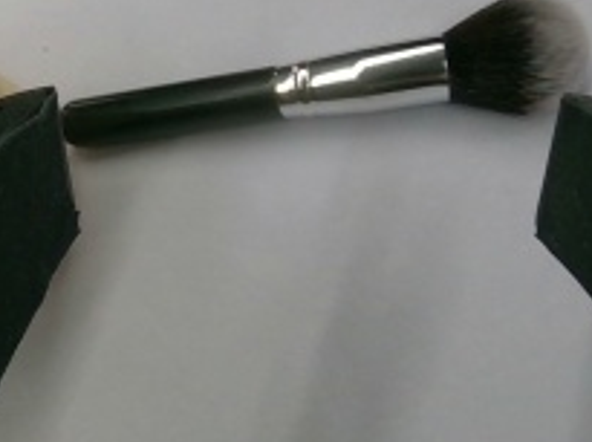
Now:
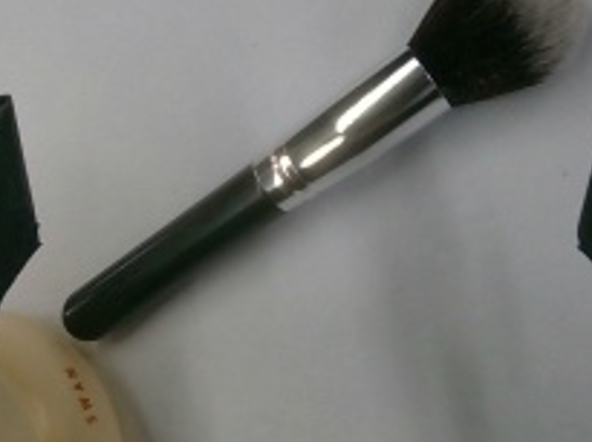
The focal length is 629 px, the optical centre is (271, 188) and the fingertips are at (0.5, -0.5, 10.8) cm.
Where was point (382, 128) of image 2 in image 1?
[390, 86]
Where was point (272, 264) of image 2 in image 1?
[249, 155]
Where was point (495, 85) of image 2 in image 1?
[490, 91]
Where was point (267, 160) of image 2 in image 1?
[289, 67]
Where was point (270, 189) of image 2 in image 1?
[280, 90]
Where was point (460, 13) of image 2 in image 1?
[493, 22]
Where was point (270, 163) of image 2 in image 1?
[290, 70]
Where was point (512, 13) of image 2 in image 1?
[529, 37]
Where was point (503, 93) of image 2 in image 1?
[494, 110]
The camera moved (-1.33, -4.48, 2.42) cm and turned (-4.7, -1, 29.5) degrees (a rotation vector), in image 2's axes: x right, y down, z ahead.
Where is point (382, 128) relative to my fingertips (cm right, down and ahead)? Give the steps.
Match in image 1: (390, 86)
Lens distortion: small
Corrected for the turn = (390, 86) rotated by (4.7, 1, -29.5) degrees = (323, -16)
Parallax in y = -16 - 128 = -144 px
Pixels from centre = -16 - 188 = -204 px
Depth = (focal length * move down - pixels from centre * move ahead) / parallax = (629 * (-4.48) - (-204) * 2.42) / (-144) = (-2817.92 - (-493.68)) / (-144) = -2324.24 / (-144) = 16.1 cm
Right of the camera = (x - centre x) * depth / focal length = (382 - 271) * 16.1 / 629 = 2.8 cm
Down from the camera = (y - centre y) * depth / focal length = (128 - 188) * 16.1 / 629 = -1.5 cm
Offset = (right, down, depth) - fingertips = (2.8, -1.5, 16.1) - (0.5, -0.5, 10.8) = (2.3, -1.0, 5.3) cm
Would the fingertips close on that exact spot? no
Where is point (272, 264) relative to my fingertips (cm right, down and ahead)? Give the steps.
Match in image 1: (249, 155)
Lens distortion: small
Corrected for the turn = (249, 155) rotated by (4.7, 1, -29.5) degrees = (233, 118)
Parallax in y = 118 - 264 = -146 px
Pixels from centre = 118 - 188 = -70 px
Depth = (focal length * move down - pixels from centre * move ahead) / parallax = (629 * (-4.48) - (-70) * 2.42) / (-146) = (-2817.92 - (-169.4)) / (-146) = -2648.52 / (-146) = 18.1 cm
Right of the camera = (x - centre x) * depth / focal length = (272 - 271) * 18.1 / 629 = 0.0 cm
Down from the camera = (y - centre y) * depth / focal length = (264 - 188) * 18.1 / 629 = 2.2 cm
Offset = (right, down, depth) - fingertips = (0.0, 2.2, 18.1) - (0.5, -0.5, 10.8) = (-0.5, 2.7, 7.3) cm
Would the fingertips close on that exact spot? no
